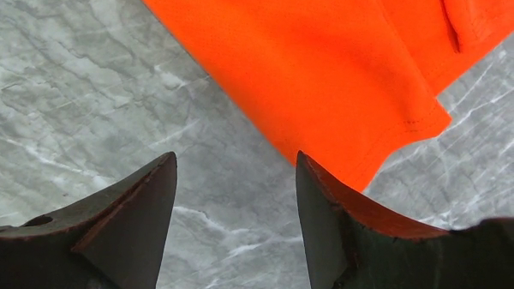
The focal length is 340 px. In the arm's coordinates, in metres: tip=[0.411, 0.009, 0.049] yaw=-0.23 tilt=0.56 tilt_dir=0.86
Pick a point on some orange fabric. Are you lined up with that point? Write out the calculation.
Orange fabric: at (328, 21)
Going straight down, the gripper lands at: (218, 129)
Error right in the image ≈ 0.056 m
Error up in the image ≈ 0.055 m
Image right, in the arm's axes = (cos(yaw), sin(yaw)) = (cos(-0.23), sin(-0.23)) = (0.974, -0.228)
Image up, in the arm's axes = (-sin(yaw), cos(yaw)) = (0.228, 0.974)
Move = error right × image right + error up × image up = 0.056 × (0.974, -0.228) + 0.055 × (0.228, 0.974) = (0.067, 0.041) m
Target = tip + move = (0.411, 0.009) + (0.067, 0.041) = (0.478, 0.050) m
Length of the move = √(0.067² + 0.041²) = 0.079 m
Lined up (within 0.02 m)? 0.079 ≥ 0.02, so no
